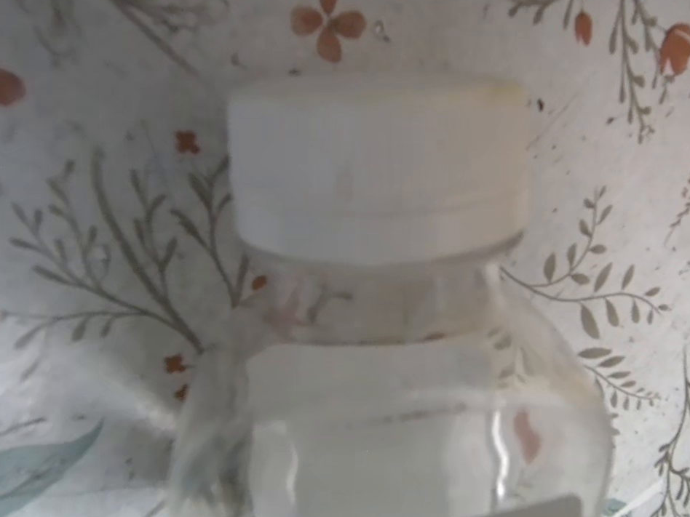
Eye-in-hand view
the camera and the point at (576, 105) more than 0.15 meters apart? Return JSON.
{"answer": false}
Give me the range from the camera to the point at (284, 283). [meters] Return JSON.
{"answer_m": 0.096}
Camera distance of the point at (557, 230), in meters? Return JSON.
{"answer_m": 0.118}
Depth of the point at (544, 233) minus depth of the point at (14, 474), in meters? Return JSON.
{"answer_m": 0.022}
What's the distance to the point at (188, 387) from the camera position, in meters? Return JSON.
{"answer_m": 0.099}
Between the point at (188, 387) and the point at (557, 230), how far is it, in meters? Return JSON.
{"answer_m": 0.091}
